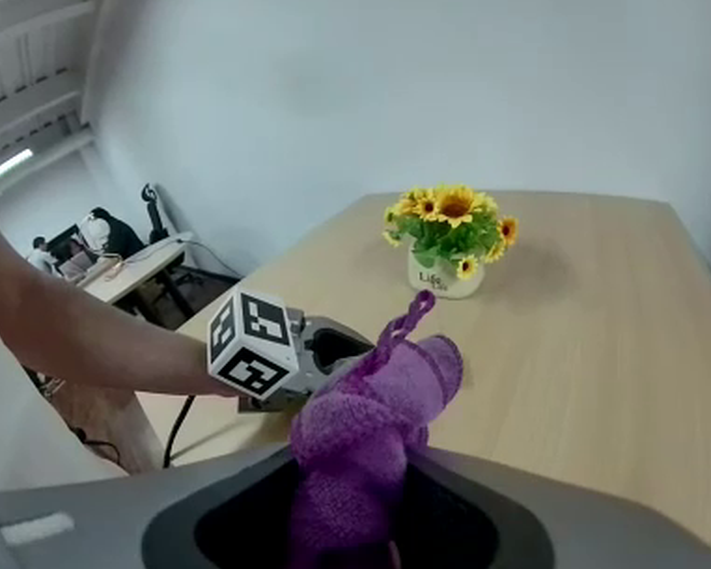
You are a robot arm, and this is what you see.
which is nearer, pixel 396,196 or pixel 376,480 pixel 376,480
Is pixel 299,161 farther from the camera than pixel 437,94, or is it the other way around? pixel 299,161
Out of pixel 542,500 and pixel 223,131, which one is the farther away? pixel 223,131
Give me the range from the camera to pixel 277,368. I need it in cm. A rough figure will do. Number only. 25
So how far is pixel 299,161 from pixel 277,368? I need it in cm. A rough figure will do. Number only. 117
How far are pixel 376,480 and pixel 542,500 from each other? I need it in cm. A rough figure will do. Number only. 5
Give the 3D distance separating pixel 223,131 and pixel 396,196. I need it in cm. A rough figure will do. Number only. 109
